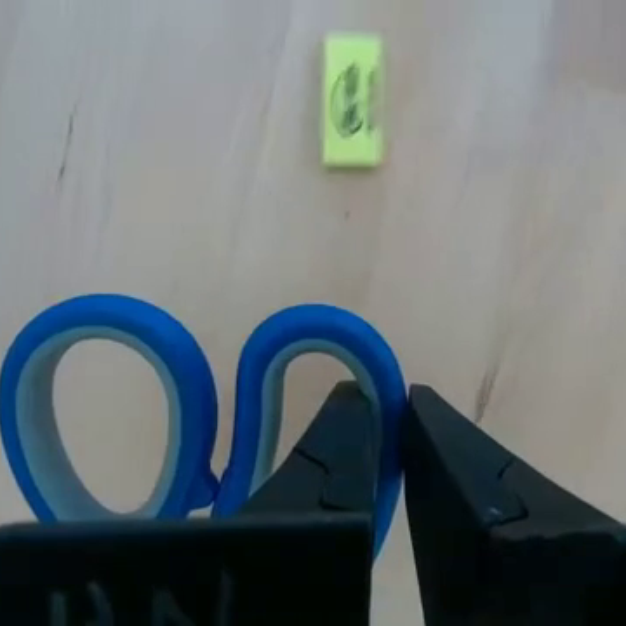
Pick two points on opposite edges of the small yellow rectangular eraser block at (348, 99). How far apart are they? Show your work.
Actual span ≈ 2.1 cm
Endpoints: (322, 99), (379, 99)
Span in pixels = 379 - 322 = 57 px
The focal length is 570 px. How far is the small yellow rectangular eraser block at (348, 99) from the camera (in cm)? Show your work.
Distance = focal length × actual span / span in pixels = 570 × 2.1 / 57 = 21.0 cm
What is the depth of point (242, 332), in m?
0.197
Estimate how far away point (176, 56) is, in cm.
19.9
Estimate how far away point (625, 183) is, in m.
0.208
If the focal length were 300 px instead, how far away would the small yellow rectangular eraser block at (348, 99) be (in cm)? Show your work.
Distance = focal length × actual span / span in pixels = 300 × 2.1 / 57 = 11.1 cm
